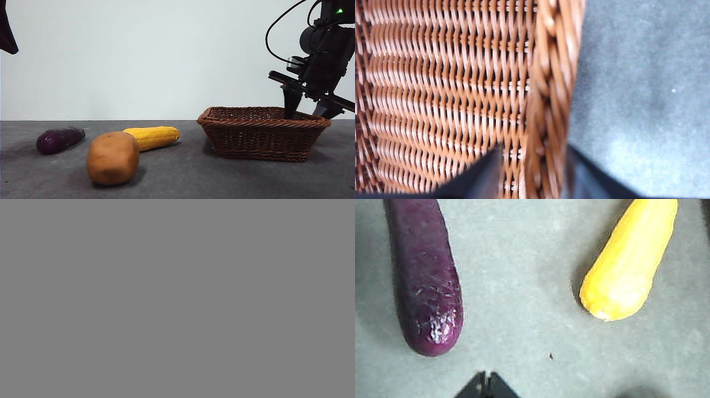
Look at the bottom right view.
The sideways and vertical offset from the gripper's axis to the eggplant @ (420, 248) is 4.1 cm to the left and 0.1 cm up.
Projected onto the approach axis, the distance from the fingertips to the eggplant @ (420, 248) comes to 16.2 cm.
